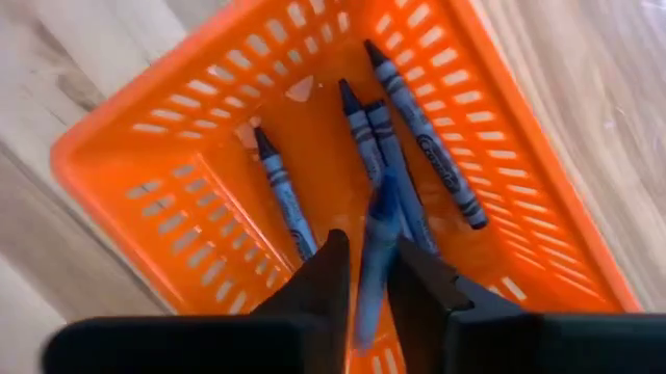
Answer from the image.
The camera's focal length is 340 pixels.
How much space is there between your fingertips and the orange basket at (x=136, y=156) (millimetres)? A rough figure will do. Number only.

82

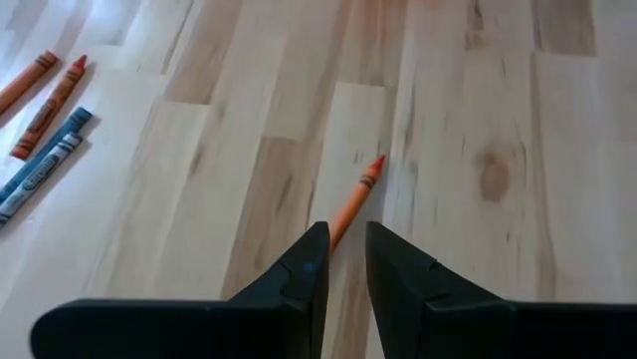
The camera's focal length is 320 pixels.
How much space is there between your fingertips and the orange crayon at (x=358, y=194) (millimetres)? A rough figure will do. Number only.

90

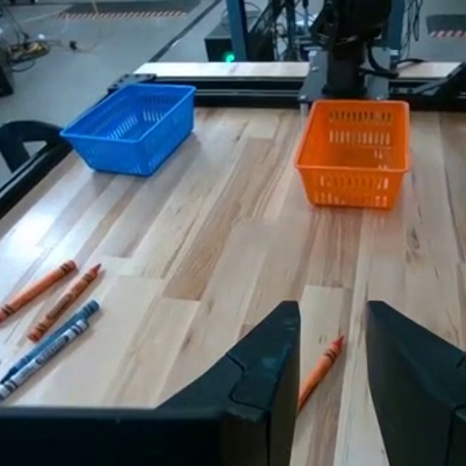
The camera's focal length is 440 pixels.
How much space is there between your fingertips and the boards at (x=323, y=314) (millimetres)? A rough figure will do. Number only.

261

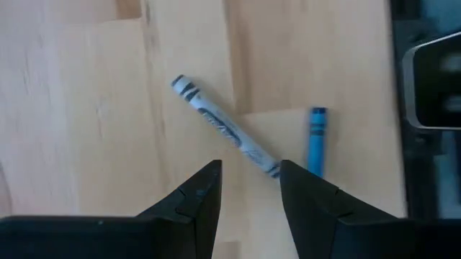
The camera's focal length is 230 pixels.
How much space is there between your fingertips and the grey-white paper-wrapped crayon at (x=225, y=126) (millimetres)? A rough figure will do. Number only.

30

